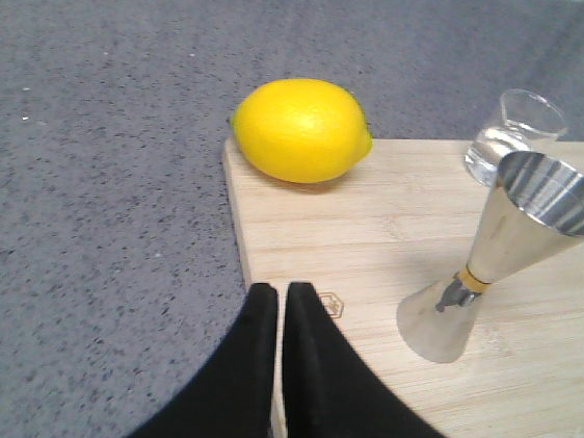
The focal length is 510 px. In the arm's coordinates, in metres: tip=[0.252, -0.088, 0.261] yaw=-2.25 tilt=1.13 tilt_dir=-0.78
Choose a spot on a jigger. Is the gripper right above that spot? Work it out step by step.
Jigger: at (489, 257)
Spot straight below the gripper: below the picture
Gap right in the picture ≈ 0.107 m
Gap up in the picture ≈ 0.072 m
Picture right, in the arm's axes = (cos(yaw), sin(yaw)) = (cos(-2.25), sin(-2.25)) = (-0.628, -0.778)
Picture up, in the arm's axes = (-sin(yaw), cos(yaw)) = (0.778, -0.628)
Move = gap right × picture right + gap up × picture up = 0.107 × (-0.628, -0.778) + 0.072 × (0.778, -0.628) = (-0.011, -0.128) m
Target = tip + move = (0.252, -0.088) + (-0.011, -0.128) = (0.241, -0.216) m
Length of the move = √((-0.011)² + (-0.128)²) = 0.128 m
Lined up (within 0.02 m)? 0.128 ≥ 0.02, so no
